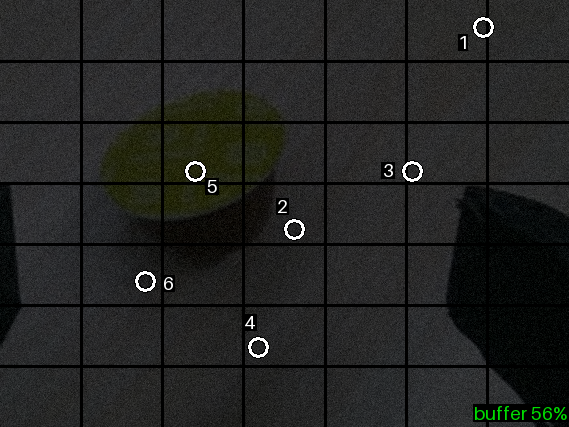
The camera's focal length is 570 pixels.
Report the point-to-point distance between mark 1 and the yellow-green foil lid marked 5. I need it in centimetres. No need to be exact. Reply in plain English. Around 15cm.
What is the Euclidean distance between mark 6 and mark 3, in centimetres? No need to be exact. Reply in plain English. The distance is about 10cm.
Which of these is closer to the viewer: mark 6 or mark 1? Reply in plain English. Mark 6 is the nearer one.
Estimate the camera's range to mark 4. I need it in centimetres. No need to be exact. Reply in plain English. Estimated at 17cm.
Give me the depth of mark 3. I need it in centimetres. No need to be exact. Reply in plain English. Estimated at 21cm.
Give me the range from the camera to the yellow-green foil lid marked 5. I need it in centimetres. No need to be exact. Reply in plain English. Depth: 15cm.
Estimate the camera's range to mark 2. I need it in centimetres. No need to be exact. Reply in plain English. 19cm or so.
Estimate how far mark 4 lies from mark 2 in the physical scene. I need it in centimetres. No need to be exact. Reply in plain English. 4cm
